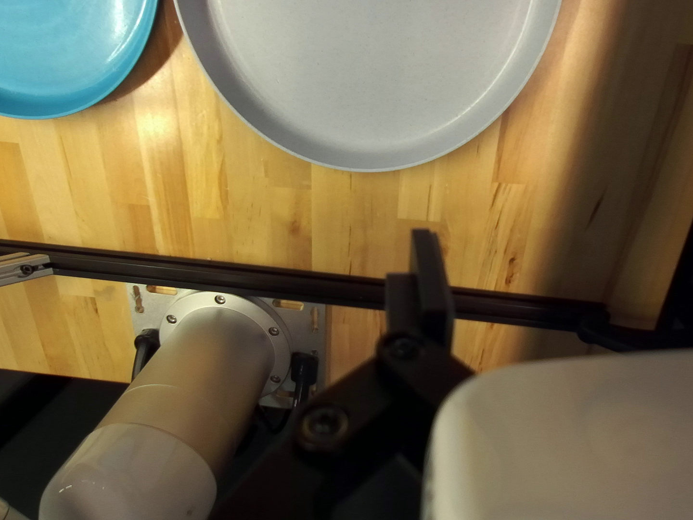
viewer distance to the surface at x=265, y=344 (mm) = 458
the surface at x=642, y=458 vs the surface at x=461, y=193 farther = surface at x=461, y=193
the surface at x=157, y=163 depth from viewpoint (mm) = 427
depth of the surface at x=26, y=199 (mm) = 463
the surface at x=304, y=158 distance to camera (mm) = 377
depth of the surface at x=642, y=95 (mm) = 343
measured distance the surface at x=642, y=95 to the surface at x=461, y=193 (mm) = 141
